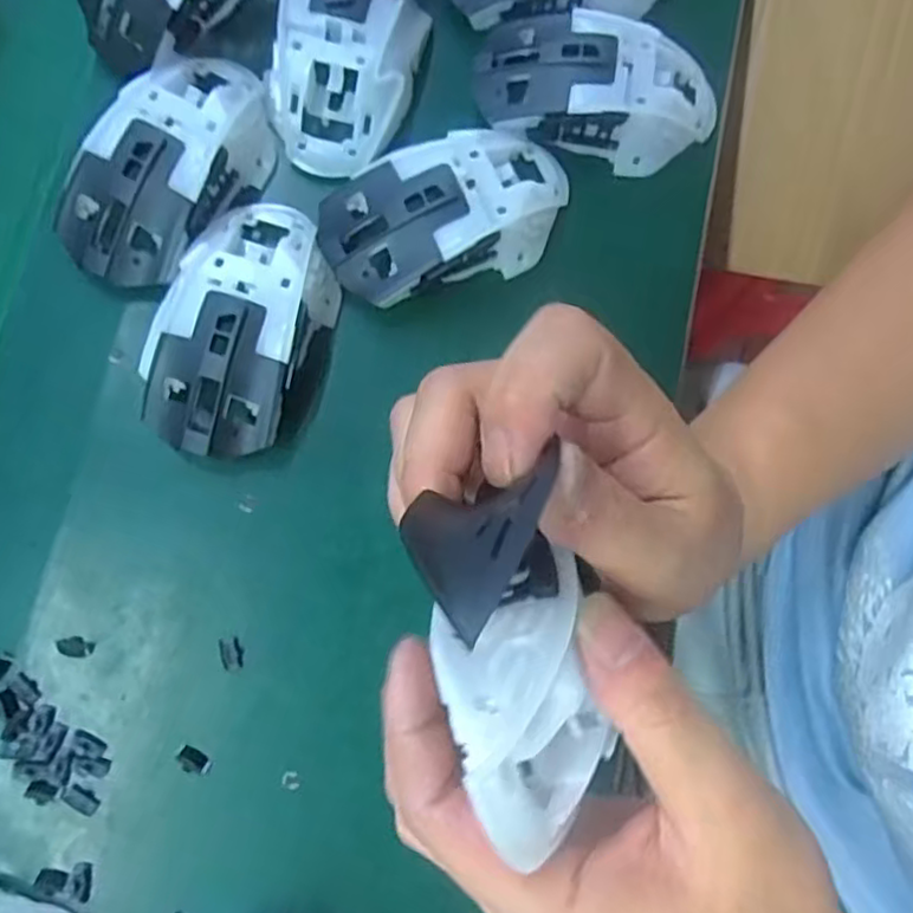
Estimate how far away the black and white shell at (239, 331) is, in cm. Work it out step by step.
Endpoints: (239, 207), (239, 458)
Real size: about 10.5 cm
Apparent size = 458 - 207 = 251 px
Focal length: about 780 px
Distance from the camera = focal length * real size / apparent size = 780 * 10.5 / 251 = 32.6 cm
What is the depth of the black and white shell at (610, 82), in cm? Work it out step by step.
Endpoints: (485, 41), (713, 131)
Real size: about 11.5 cm
Apparent size = sqrt((713 - 485)^2 + (131 - 41)^2) = 245 px
Distance from the camera = focal length * real size / apparent size = 780 * 11.5 / 245 = 36.6 cm
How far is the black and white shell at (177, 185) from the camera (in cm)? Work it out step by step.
Endpoints: (71, 258), (256, 76)
Real size: about 11.3 cm
Apparent size = sqrt((256 - 71)^2 + (258 - 76)^2) = 260 px
Distance from the camera = focal length * real size / apparent size = 780 * 11.3 / 260 = 33.9 cm
